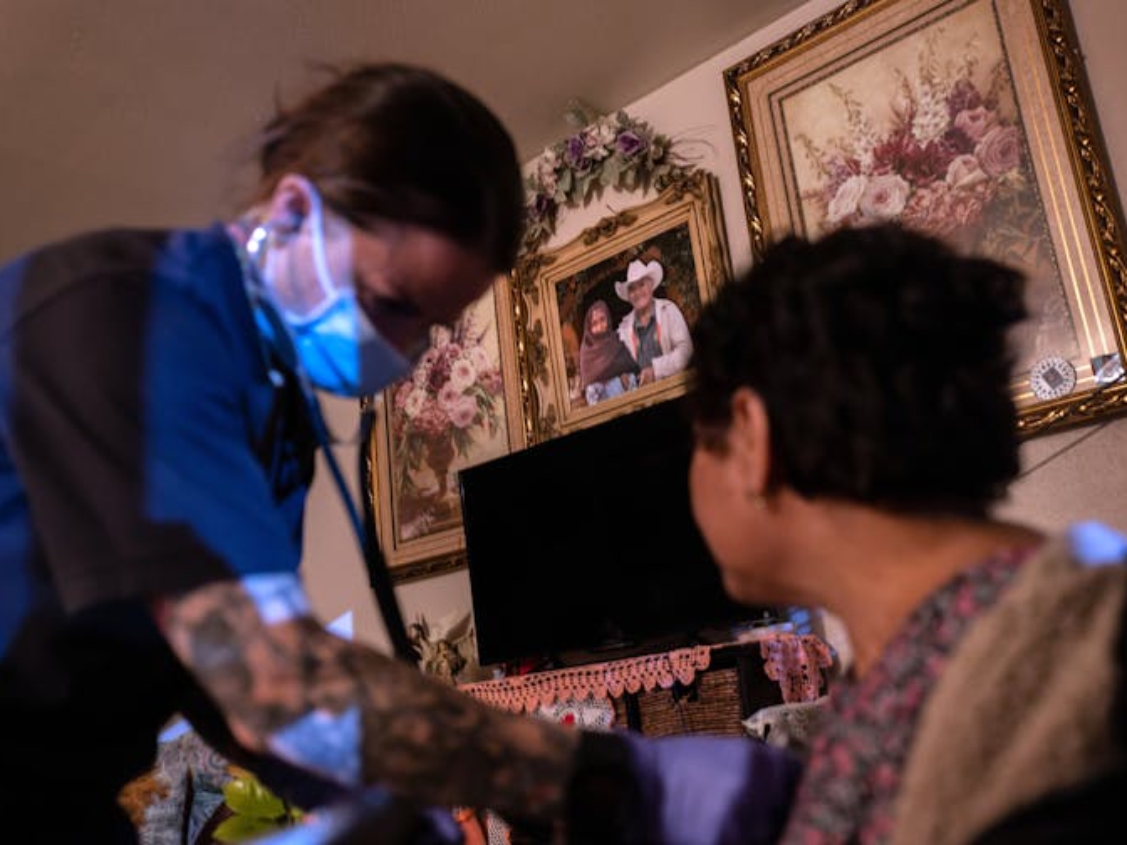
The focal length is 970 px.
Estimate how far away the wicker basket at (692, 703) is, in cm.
221.7
